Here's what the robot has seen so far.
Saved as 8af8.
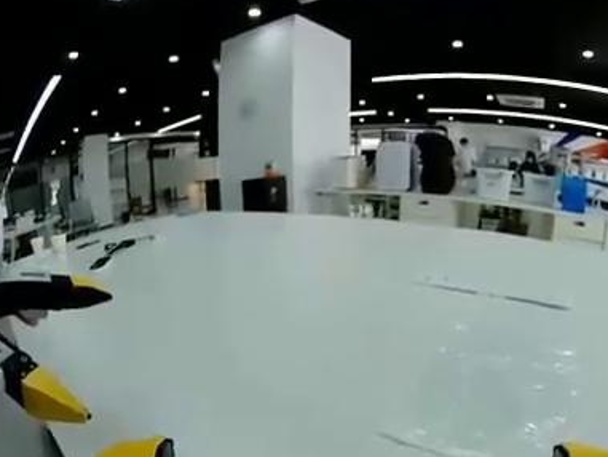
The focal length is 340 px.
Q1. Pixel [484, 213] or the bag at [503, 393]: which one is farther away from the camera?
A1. pixel [484, 213]

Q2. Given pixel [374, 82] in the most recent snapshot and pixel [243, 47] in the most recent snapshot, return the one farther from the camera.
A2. pixel [374, 82] in the most recent snapshot

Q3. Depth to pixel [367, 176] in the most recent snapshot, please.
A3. 9 ft

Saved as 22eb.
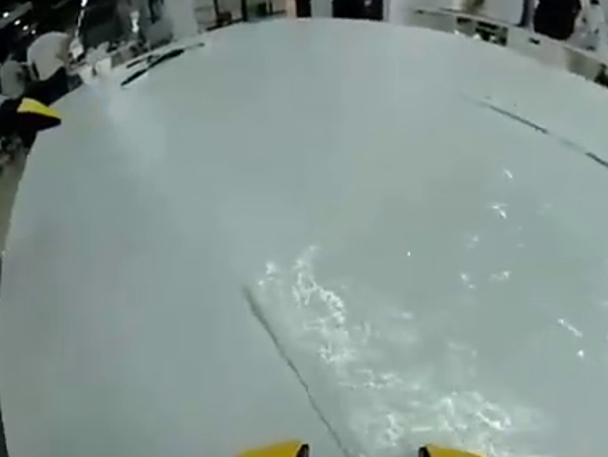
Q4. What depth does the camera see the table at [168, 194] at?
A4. 1 ft

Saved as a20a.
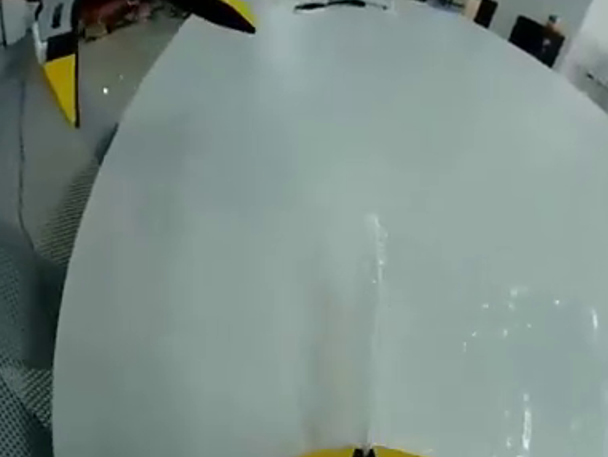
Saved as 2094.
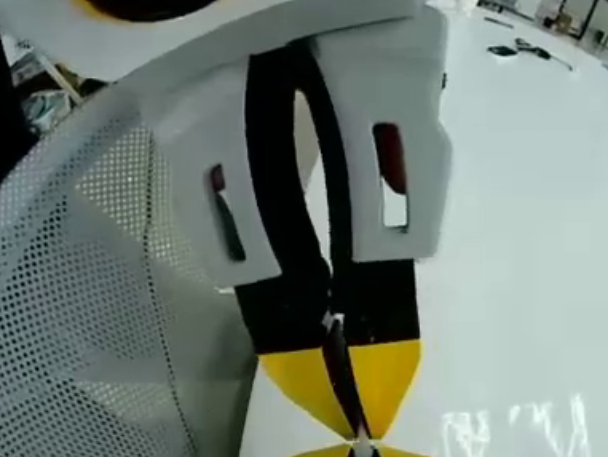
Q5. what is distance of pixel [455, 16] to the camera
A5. 3 ft

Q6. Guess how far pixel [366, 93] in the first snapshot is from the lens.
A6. 19 ft

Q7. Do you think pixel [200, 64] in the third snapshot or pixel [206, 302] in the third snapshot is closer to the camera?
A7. pixel [206, 302] in the third snapshot

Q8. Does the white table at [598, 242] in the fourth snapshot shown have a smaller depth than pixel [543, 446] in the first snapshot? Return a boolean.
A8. false

